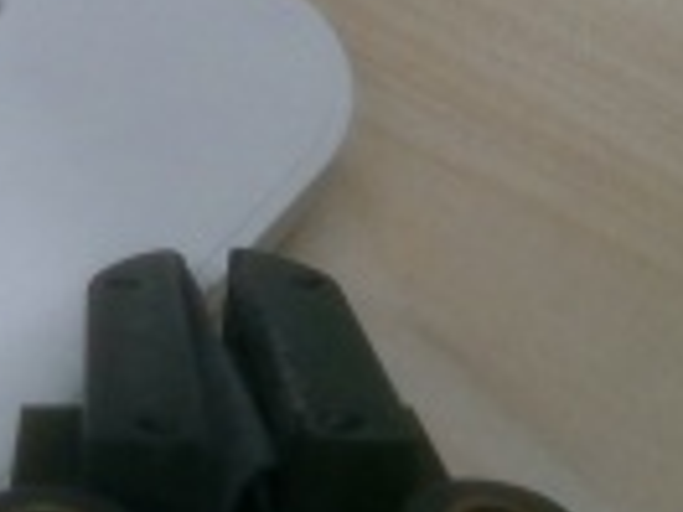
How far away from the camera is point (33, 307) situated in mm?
92

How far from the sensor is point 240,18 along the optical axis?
12.9cm

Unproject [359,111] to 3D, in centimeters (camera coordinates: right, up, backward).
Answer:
(0.2, 1.7, -13.9)

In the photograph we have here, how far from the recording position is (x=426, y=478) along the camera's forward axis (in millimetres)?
79

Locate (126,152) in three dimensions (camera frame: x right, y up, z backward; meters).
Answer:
(-0.021, 0.010, -0.107)

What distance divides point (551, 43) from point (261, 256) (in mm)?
66

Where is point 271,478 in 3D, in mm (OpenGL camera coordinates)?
(-5, -16, -80)

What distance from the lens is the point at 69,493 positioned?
72mm

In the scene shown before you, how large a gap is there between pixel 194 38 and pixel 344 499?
6.7 cm

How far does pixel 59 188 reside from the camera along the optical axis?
0.318 ft

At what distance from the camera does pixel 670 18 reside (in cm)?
15.5

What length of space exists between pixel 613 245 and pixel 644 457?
0.98 inches

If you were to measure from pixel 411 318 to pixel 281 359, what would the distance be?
0.149ft

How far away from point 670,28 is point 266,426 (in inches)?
3.71

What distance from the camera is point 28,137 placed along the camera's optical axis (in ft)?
0.336

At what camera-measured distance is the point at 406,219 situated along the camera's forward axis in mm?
134

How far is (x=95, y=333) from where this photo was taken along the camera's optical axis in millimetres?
85

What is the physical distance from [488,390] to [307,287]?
0.038m
